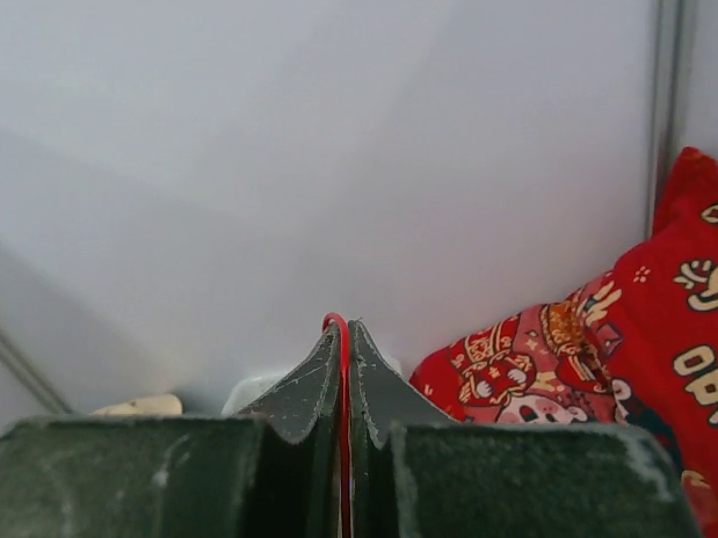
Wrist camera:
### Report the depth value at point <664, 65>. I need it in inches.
22.4 in

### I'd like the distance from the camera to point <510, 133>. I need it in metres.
0.641 m

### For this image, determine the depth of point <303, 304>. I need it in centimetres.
82.5 cm

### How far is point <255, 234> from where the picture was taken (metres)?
0.754 m

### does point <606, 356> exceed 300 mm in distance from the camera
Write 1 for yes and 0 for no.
1

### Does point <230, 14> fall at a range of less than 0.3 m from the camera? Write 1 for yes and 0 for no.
0

